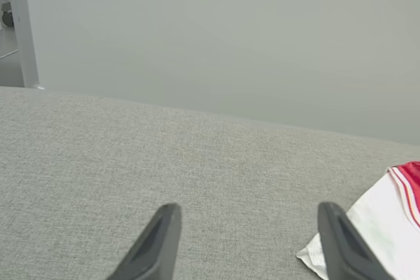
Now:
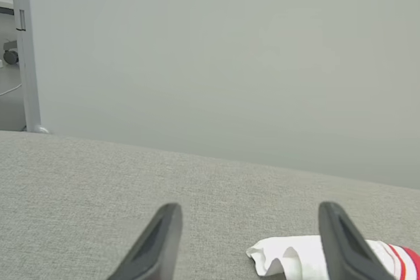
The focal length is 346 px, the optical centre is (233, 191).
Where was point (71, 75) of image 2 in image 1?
[68, 28]
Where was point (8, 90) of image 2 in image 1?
[8, 53]
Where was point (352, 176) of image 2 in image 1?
[367, 138]
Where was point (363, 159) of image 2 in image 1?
[380, 119]
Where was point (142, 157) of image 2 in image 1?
[144, 112]
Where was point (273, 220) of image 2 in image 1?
[288, 178]
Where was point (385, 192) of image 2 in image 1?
[407, 151]
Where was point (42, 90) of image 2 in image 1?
[38, 45]
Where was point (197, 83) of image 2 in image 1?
[203, 35]
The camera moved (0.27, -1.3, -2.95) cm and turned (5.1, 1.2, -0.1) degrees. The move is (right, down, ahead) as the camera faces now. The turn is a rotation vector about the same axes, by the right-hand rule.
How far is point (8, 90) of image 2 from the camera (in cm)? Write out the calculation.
In image 1: (8, 53)
Lens distortion: too large to triangulate
Depth: about 143.0 cm
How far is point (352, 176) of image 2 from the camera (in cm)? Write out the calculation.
In image 1: (367, 138)
Lens distortion: small
Corrected for the turn = (367, 138) rotated by (-5.1, -1.2, 0.1) degrees = (358, 170)
Disparity in x = 358 - 352 = 6 px, too small to triangulate
Depth: about 74.5 cm
